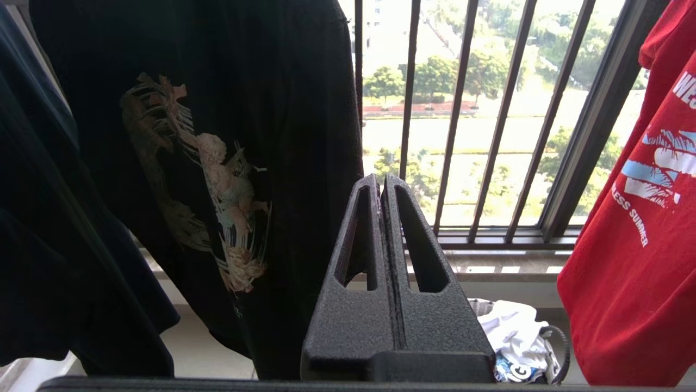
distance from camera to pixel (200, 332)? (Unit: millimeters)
1319 millimeters from the camera.
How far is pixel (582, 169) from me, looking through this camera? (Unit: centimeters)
Around 106.1 centimeters.
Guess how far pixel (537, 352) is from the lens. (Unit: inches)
Estimated at 34.8 inches.
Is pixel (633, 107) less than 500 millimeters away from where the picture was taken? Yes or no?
no
